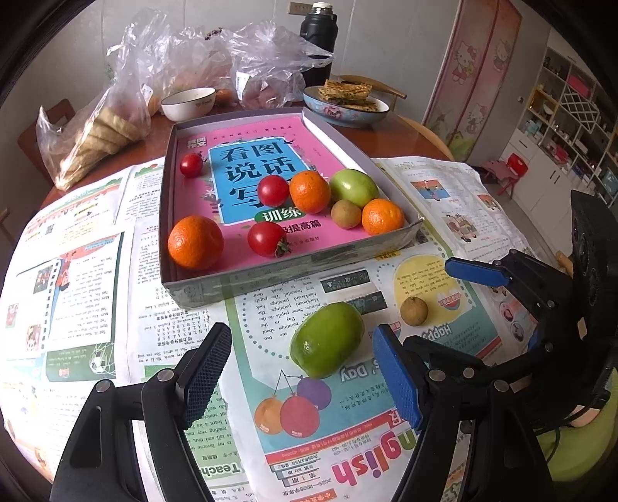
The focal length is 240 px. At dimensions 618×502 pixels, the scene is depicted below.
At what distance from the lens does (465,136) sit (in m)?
1.52

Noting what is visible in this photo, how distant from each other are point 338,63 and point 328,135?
1.05 metres

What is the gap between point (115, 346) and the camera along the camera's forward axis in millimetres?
139

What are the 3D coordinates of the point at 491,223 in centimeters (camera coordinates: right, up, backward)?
(30.0, 6.6, -29.2)

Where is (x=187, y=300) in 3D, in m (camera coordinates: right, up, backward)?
(-0.085, -0.026, -0.157)

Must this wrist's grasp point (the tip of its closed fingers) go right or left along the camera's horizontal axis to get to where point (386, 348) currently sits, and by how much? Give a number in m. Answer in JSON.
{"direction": "right", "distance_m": 0.037}

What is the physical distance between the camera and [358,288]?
19.8 centimetres

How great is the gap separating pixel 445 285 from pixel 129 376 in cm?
29.3

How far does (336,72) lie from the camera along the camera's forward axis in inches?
37.26

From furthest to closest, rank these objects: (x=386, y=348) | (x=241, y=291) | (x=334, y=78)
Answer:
(x=334, y=78), (x=241, y=291), (x=386, y=348)

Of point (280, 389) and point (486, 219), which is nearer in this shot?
point (280, 389)

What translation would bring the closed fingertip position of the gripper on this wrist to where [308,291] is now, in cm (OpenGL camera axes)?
(0.4, 1.3, -6.1)

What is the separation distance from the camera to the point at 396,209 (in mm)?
196

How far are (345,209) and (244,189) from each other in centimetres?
11.1

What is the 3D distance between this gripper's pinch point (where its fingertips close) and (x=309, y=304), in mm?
55

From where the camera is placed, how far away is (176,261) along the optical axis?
0.507ft

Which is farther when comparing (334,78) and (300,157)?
(334,78)

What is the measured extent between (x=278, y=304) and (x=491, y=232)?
13.01 inches

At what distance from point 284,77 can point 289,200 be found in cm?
30.5

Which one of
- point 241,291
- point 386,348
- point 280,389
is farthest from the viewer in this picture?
point 241,291

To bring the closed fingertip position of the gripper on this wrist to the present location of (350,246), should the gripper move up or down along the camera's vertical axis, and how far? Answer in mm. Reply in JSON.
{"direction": "up", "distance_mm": 48}

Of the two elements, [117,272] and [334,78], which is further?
[334,78]

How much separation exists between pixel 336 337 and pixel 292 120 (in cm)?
36.8

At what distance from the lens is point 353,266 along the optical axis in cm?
21.1

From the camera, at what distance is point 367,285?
0.660ft

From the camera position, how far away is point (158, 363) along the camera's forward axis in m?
0.14

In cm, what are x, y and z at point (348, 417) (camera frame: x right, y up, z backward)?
(3.0, -10.4, -13.6)
